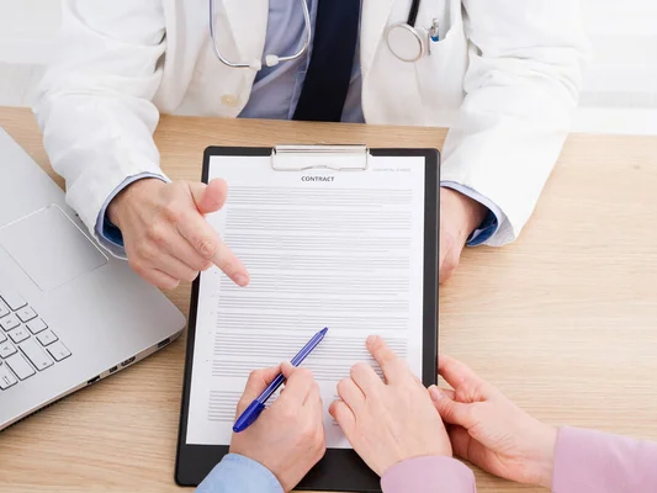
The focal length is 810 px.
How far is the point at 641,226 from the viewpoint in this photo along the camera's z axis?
984 millimetres

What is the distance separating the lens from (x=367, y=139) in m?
1.08

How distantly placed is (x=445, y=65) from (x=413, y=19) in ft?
0.27

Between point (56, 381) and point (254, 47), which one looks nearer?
point (56, 381)

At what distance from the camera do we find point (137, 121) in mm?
1026

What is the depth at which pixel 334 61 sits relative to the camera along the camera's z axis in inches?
45.6

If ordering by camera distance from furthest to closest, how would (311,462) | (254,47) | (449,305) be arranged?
1. (254,47)
2. (449,305)
3. (311,462)

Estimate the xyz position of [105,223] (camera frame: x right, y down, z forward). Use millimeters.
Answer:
(-261, -27, 942)

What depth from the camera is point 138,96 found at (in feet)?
3.57

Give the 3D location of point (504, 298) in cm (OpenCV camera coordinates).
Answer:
(20, 6, 92)

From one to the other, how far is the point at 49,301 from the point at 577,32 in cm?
76

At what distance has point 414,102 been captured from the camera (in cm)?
122

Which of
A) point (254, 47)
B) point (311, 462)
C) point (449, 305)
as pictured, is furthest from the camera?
point (254, 47)

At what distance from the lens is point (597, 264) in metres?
0.95

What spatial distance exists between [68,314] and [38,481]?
17 cm

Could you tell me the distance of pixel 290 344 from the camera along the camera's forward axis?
818 mm

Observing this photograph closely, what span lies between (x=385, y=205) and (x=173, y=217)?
0.22 m

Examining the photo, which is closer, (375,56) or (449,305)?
(449,305)

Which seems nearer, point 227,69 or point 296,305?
point 296,305

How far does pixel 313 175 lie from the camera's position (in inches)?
34.4

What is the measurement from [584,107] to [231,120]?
1.20 meters

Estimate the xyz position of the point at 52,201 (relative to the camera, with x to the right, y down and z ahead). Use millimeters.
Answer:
(-334, -54, 976)

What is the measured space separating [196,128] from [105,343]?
36 centimetres
